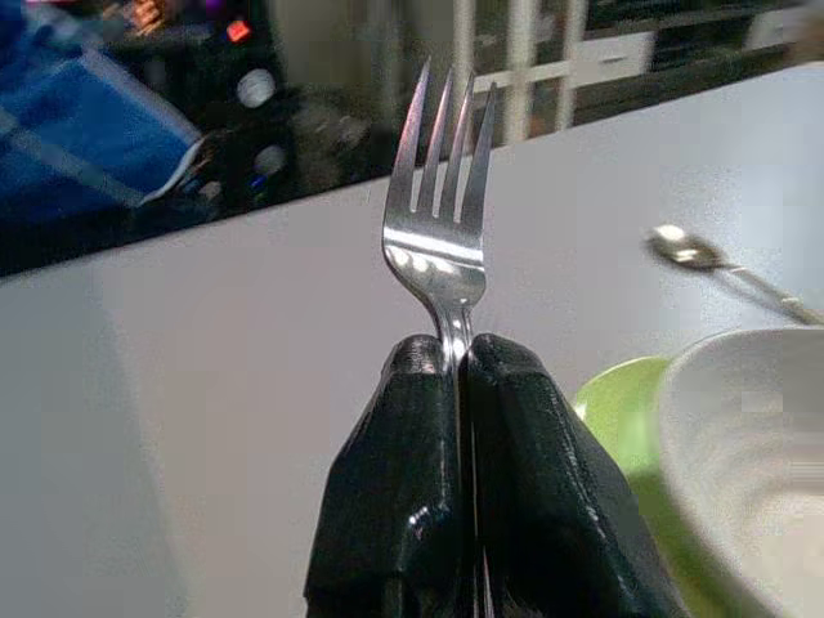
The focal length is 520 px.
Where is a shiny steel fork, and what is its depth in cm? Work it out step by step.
Location: (433, 247)
Opposite edges: (385, 212), (481, 217)
Apparent span = √((481 − 385)² + (217 − 212)²) = 96 px
True span ≈ 2.4 cm
Depth = focal length × true span / apparent span = 520 × 2.4 / 96 = 13.0 cm
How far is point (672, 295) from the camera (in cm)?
36.7
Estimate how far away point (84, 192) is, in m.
0.535
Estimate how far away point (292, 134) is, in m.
0.888
